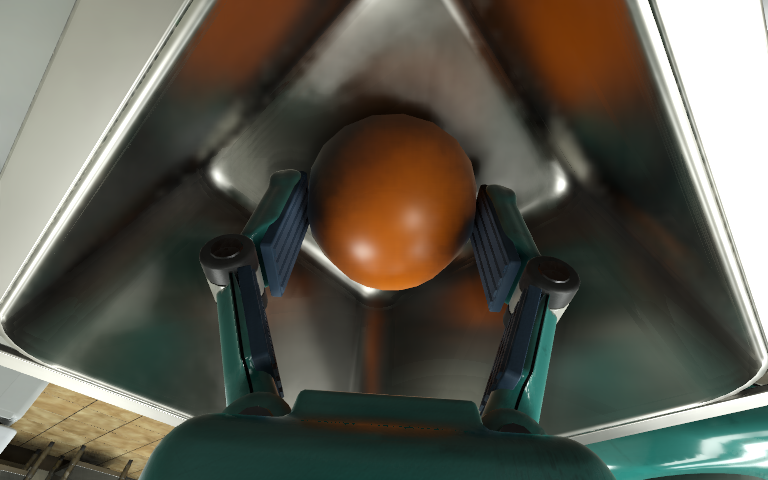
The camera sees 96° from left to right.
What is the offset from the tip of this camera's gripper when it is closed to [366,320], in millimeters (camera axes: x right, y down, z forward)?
(-13, 55, 62)

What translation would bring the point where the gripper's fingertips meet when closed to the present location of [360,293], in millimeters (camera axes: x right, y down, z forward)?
(-17, 40, 69)

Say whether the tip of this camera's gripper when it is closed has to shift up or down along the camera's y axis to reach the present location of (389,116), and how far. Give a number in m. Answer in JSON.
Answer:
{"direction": "up", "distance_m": 0.034}

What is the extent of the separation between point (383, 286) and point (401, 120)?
62mm

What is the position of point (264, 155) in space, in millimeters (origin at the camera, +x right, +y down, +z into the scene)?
(-53, -37, 154)

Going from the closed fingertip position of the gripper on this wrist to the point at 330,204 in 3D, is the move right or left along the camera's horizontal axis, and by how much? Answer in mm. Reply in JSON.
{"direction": "left", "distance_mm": 21}

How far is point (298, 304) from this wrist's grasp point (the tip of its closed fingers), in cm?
6.8

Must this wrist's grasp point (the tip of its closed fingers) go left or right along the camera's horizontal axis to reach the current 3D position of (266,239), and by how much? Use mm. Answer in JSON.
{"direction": "left", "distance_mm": 38}

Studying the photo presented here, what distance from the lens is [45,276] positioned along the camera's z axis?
8.1cm

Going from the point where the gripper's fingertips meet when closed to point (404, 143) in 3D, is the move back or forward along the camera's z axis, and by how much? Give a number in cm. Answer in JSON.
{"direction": "back", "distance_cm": 2.3}

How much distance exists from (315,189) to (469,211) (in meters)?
0.06

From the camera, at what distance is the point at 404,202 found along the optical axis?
0.11 meters

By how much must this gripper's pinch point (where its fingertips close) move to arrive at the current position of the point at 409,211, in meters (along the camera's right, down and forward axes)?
(0.005, 0.000, -0.025)

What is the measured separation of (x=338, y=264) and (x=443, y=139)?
0.06 m

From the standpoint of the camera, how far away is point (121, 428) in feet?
8.66

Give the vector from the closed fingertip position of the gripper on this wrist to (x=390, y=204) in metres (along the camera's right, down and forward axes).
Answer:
(-0.001, -0.002, -0.025)

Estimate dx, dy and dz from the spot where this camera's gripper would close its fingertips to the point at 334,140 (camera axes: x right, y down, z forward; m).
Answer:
(-0.021, -0.027, -0.010)

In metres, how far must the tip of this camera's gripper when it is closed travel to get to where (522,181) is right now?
0.07

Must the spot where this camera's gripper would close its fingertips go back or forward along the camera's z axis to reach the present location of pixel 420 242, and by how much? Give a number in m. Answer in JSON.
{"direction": "back", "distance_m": 0.020}

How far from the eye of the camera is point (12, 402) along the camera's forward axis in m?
0.57
